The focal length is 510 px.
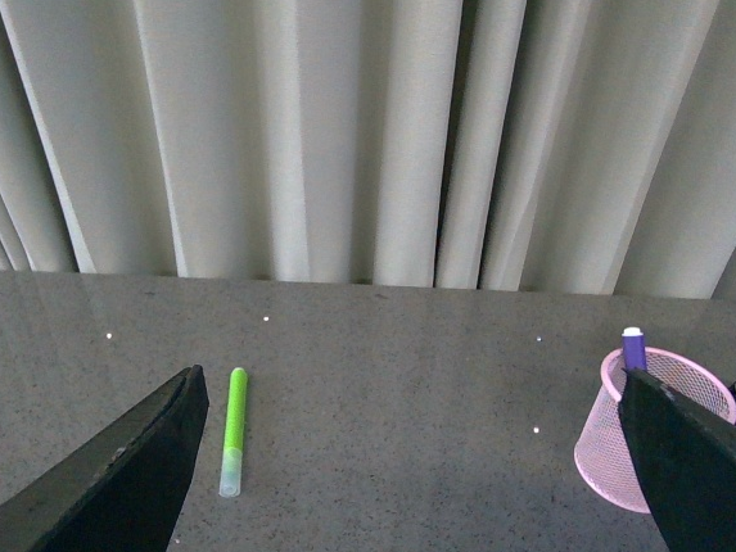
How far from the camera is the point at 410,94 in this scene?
539mm

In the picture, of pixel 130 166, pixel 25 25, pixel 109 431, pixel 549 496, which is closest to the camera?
pixel 109 431

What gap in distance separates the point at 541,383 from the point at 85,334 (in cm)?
48.5

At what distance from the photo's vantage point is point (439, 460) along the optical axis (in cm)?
42.9

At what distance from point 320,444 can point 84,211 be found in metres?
0.400

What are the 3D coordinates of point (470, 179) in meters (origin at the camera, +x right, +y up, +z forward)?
(0.116, 0.110, 0.583)

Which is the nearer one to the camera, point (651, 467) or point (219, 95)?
point (651, 467)

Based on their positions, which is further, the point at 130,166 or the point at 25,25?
the point at 130,166

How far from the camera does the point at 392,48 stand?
53.0 centimetres

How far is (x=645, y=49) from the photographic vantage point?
1.731 ft

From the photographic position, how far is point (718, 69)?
549mm

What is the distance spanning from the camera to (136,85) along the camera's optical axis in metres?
0.555

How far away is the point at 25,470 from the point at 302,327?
0.285 meters

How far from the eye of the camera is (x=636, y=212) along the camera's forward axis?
0.609m

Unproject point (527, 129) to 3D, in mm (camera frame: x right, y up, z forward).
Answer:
(172, 158, 555)

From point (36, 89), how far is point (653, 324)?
73.0 cm

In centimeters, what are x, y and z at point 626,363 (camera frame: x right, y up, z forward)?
(20.2, -6.9, 40.0)

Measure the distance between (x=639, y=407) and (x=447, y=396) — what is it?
414mm

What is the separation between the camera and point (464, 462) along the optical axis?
0.428 meters

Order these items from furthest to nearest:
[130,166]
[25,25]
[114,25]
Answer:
[130,166] → [114,25] → [25,25]

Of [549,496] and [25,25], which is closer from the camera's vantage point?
[549,496]

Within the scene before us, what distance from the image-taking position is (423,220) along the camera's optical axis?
24.34 inches

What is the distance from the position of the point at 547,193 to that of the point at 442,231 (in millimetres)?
134
